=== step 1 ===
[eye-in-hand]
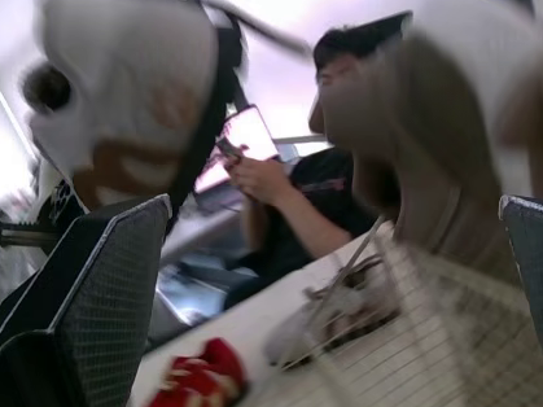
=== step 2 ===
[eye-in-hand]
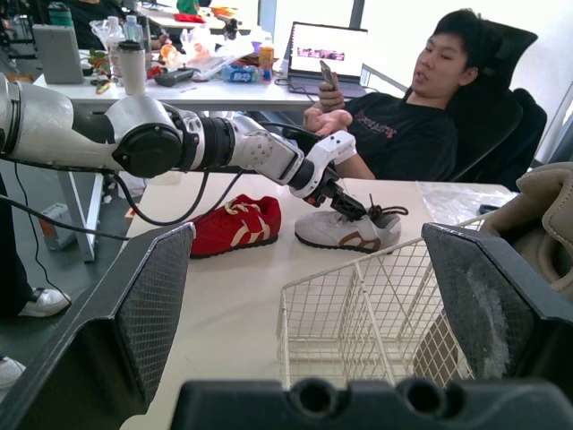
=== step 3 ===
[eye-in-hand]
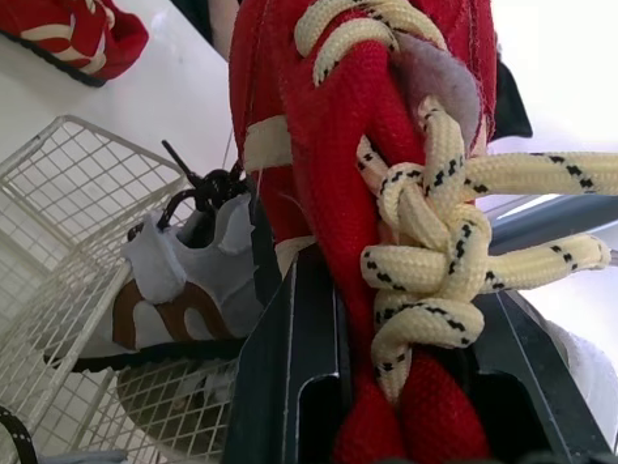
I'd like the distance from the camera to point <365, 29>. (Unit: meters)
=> 0.073 m
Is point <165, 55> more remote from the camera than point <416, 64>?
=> yes
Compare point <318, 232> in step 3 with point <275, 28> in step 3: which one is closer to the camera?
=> point <318, 232> in step 3
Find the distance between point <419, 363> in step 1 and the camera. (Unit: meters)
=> 0.492 m
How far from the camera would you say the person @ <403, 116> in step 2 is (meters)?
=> 0.997 m
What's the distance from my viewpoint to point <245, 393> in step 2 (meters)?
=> 0.045 m
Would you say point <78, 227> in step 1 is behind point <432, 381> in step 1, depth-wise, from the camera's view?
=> no
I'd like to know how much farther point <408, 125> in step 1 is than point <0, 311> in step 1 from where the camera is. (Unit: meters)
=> 0.153 m
